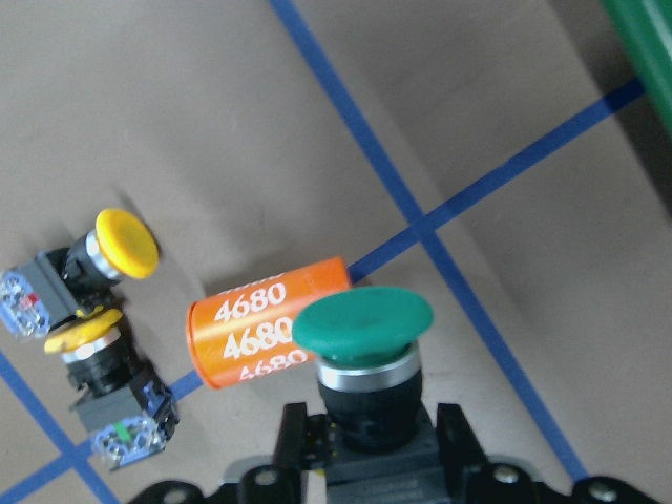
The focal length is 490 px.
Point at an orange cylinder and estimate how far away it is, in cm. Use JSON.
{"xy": [264, 331], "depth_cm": 22.8}
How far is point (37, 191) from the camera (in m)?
0.260
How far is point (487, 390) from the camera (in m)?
0.276
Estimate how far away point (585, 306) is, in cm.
26.7
